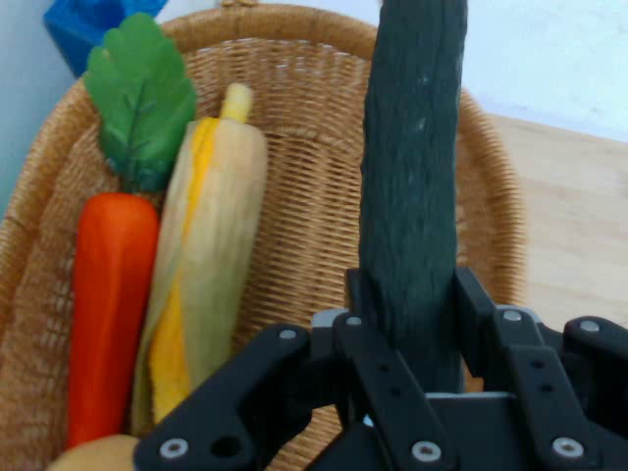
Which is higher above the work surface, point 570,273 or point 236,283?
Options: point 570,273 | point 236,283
point 236,283
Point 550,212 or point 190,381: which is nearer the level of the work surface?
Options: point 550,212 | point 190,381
point 550,212
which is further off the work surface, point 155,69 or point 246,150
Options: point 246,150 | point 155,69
point 155,69
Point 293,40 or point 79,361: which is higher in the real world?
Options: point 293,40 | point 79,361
point 293,40
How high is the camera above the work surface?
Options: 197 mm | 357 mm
357 mm
